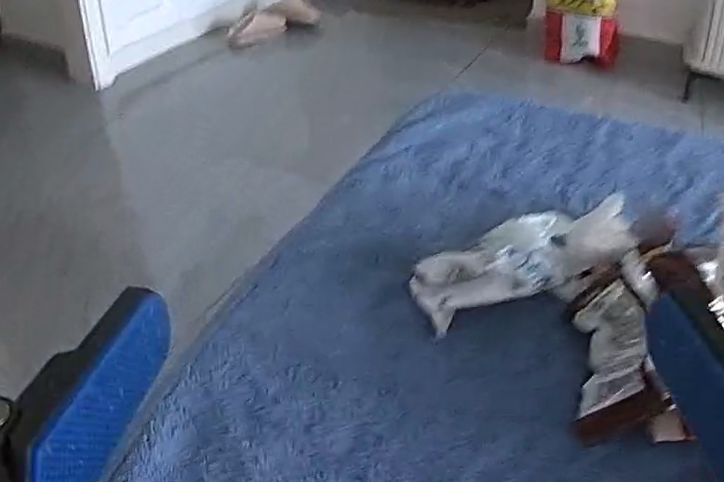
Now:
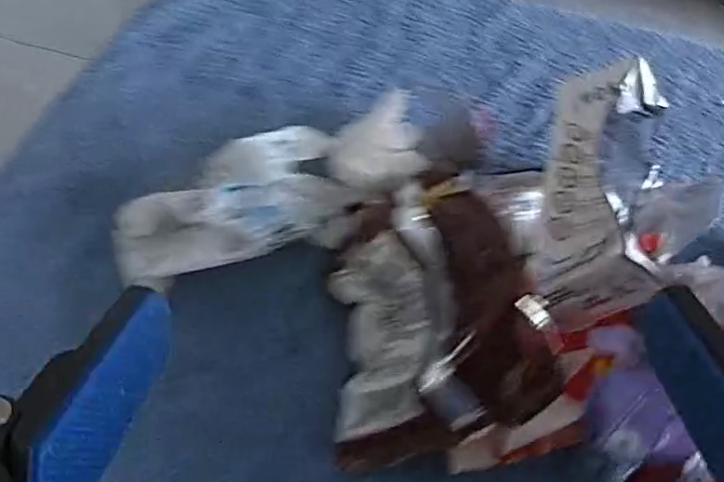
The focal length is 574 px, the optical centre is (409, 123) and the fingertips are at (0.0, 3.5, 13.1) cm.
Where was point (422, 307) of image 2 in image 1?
[639, 330]
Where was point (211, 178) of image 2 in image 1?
[491, 245]
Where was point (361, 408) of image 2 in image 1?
[598, 393]
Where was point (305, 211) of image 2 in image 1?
[558, 270]
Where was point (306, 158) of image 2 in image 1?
[555, 235]
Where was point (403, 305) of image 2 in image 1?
[625, 330]
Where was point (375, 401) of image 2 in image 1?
[608, 387]
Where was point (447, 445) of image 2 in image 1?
[654, 414]
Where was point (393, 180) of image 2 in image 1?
[616, 251]
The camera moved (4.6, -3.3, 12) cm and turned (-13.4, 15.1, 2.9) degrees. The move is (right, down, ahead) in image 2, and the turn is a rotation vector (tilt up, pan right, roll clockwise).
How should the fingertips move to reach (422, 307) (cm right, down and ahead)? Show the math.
Match in image 1: (639, 330)
Lens distortion: too large to triangulate
Depth by eye ~ 21.0 cm
Right of the camera ~ 0.5 cm
Down from the camera ~ 7.0 cm
Offset = (right, down, depth) - fingertips = (0.5, 7.0, 21.0) - (0.0, 3.5, 13.1) = (0.5, 3.5, 7.9) cm
Between the fingers? no
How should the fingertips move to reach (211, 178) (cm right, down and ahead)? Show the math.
Match in image 1: (491, 245)
Lens distortion: too large to triangulate
Depth by eye ~ 26.2 cm
Right of the camera ~ -9.4 cm
Down from the camera ~ 2.6 cm
Offset = (right, down, depth) - fingertips = (-9.4, 2.6, 26.2) - (0.0, 3.5, 13.1) = (-9.4, -0.9, 13.1) cm
Between the fingers? no
